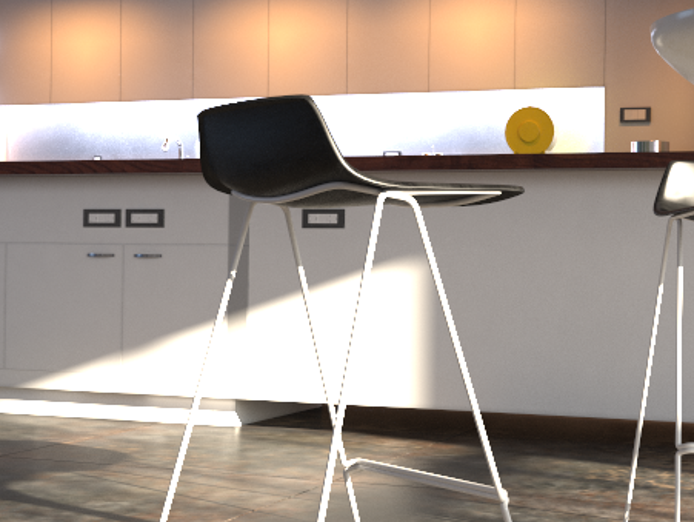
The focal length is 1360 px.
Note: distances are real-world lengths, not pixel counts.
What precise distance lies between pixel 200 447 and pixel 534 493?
1.28m

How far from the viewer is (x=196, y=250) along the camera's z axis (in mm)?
4966

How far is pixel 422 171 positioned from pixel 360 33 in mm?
3169

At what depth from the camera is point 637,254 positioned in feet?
14.3

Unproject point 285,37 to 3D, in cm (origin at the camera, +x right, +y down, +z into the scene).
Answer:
(-35, -127, 777)

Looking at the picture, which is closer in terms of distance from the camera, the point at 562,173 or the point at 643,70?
the point at 562,173

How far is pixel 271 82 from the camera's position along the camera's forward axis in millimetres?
7805

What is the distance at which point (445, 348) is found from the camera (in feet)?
15.1

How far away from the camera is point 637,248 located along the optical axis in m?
4.36

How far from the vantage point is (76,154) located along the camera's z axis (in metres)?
8.58

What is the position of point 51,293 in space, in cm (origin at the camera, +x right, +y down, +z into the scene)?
(-111, 12, 520)

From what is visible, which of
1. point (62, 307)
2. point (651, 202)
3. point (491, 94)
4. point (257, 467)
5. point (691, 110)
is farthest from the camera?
point (491, 94)

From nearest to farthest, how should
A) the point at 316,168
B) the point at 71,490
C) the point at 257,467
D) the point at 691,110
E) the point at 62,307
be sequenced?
the point at 316,168 → the point at 71,490 → the point at 257,467 → the point at 62,307 → the point at 691,110

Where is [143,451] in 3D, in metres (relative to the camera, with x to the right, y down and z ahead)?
(-0.63, 0.60, 4.30)

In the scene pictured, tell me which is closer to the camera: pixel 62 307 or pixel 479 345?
pixel 479 345

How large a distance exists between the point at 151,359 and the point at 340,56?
3.09 m

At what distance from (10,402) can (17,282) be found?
48 cm

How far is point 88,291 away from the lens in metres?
5.14

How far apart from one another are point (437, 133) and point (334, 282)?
3.06 m

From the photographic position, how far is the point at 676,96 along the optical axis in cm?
693

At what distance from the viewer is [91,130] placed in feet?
28.0

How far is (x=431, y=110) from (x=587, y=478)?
413 cm

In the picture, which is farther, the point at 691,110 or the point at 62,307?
the point at 691,110
